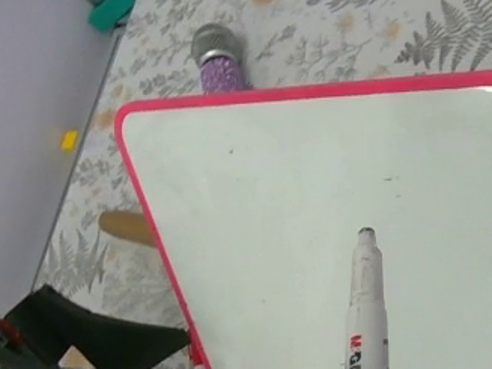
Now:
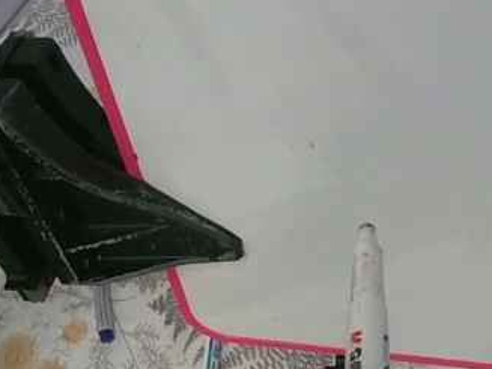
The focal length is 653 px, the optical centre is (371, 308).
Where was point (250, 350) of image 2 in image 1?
out of view
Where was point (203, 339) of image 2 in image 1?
out of view
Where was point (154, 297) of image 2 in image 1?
out of view
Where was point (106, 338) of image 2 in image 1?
out of view
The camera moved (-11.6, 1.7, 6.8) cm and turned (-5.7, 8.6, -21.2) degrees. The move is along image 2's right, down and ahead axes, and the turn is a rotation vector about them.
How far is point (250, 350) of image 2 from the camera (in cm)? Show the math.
Same point in image 1: out of view, so can't triangulate
Estimated depth ~ 45.3 cm
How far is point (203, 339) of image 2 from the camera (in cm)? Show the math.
Same point in image 1: out of view, so can't triangulate
Estimated depth ~ 46.4 cm
